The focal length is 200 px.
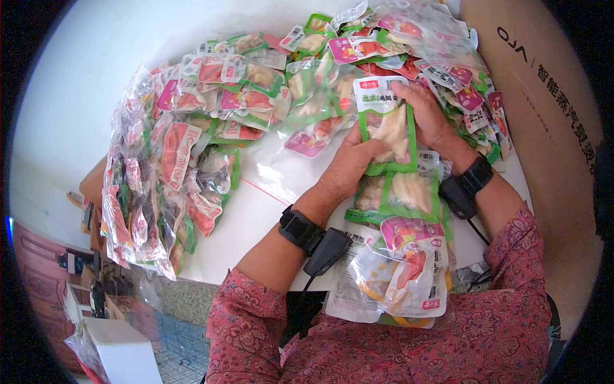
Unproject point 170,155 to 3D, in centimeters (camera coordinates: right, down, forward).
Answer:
(-28.5, -7.5, 32.1)

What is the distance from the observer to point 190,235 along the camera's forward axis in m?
0.316

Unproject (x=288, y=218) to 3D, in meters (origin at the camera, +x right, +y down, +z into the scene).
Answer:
(-0.027, 0.034, 0.248)

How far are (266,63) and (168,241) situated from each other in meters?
0.446

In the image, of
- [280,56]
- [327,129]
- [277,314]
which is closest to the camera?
[277,314]

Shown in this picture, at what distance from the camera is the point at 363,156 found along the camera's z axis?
232 millimetres

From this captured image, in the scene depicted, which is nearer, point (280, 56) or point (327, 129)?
point (327, 129)

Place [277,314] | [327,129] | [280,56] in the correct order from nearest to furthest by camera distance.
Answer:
[277,314] < [327,129] < [280,56]

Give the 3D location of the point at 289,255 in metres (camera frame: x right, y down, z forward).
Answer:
(-0.026, 0.081, 0.242)

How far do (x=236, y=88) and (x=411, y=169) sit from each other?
0.329 metres

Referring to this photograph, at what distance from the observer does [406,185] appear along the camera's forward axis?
239 mm

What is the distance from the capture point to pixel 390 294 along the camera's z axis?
19.0 cm

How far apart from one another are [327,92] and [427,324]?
0.412 meters

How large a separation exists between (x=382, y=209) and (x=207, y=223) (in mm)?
300

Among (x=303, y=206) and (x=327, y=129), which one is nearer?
(x=303, y=206)

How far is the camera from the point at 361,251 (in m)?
0.227

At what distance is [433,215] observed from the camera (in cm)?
20.1

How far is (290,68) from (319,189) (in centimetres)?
32.8

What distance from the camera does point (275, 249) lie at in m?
0.243

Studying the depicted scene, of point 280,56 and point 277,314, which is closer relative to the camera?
point 277,314

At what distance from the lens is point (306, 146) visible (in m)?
0.333

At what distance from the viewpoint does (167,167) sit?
32.4 cm

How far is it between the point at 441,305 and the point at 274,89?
0.447m
